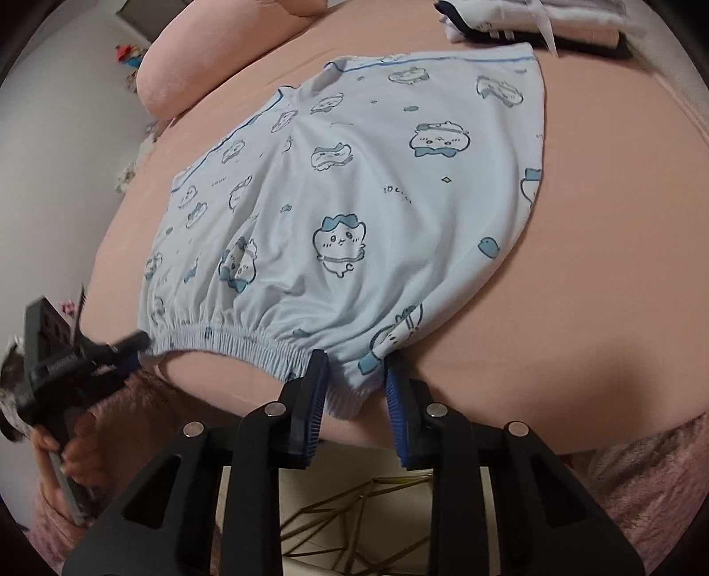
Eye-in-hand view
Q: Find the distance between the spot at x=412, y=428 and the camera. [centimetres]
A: Maybe 8.0 cm.
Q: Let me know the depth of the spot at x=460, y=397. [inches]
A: Somewhere near 5.0 in.
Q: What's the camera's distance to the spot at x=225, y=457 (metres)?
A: Somewhere near 0.070 m.
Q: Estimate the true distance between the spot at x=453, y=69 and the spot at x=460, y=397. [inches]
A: ~11.2 in
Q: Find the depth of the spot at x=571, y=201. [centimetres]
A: Its depth is about 12.9 cm.
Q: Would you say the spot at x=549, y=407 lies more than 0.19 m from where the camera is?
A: no
